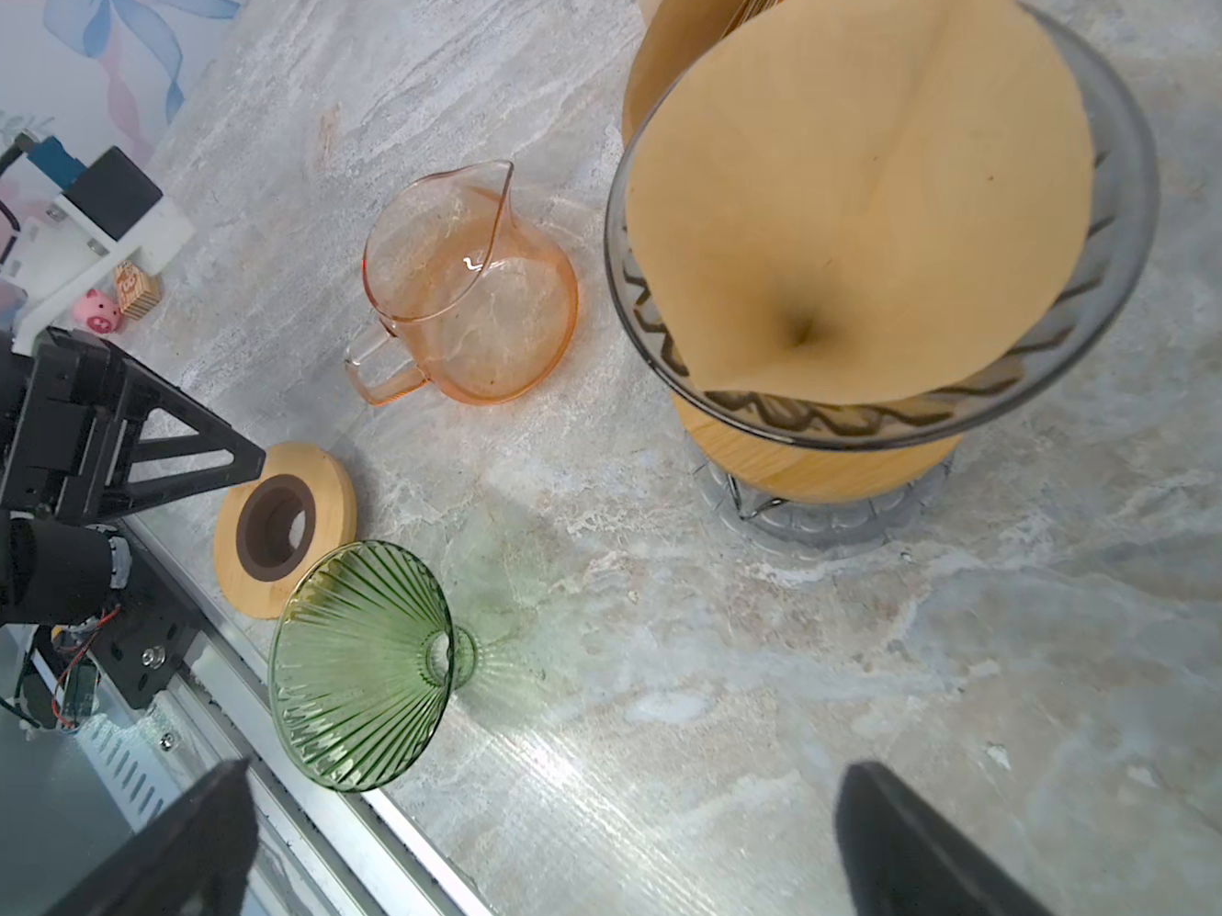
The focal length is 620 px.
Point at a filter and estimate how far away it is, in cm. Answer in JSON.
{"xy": [859, 179], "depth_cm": 16.9}
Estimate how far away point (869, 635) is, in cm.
26.4
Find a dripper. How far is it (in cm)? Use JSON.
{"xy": [1116, 211], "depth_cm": 12.1}
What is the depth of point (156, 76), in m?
0.610
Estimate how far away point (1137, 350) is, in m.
0.254
